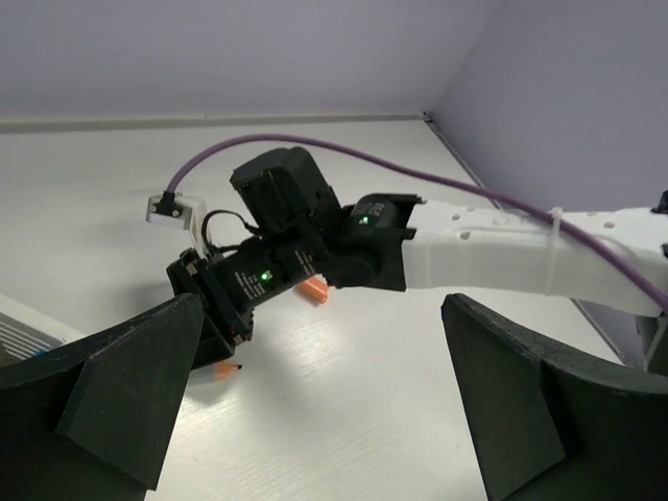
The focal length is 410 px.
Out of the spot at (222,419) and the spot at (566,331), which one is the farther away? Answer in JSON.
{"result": "spot at (566,331)"}
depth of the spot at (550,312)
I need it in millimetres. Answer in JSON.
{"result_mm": 698}
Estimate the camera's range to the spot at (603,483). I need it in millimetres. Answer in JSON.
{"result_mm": 66}
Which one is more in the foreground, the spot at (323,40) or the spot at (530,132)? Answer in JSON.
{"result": "spot at (323,40)"}
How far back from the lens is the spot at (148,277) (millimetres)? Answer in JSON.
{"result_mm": 461}
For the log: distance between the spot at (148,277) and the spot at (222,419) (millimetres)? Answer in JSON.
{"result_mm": 180}
